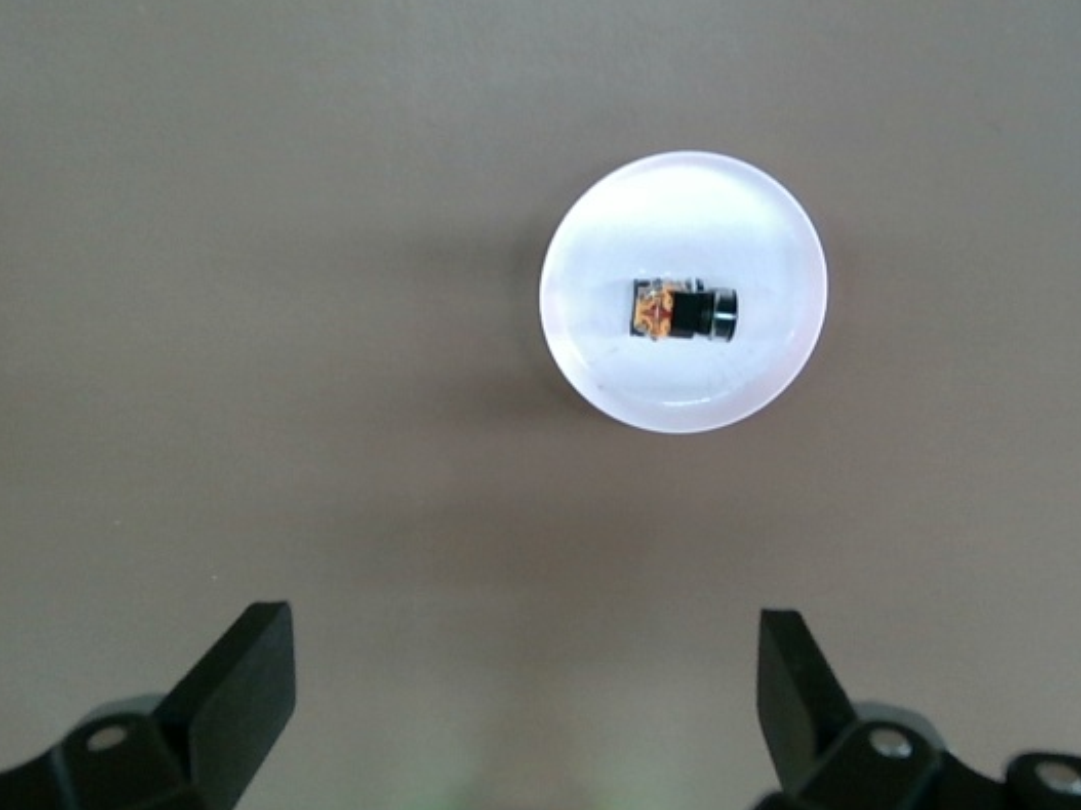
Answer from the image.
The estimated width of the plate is 18.4 cm.
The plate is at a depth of 51.0 cm.
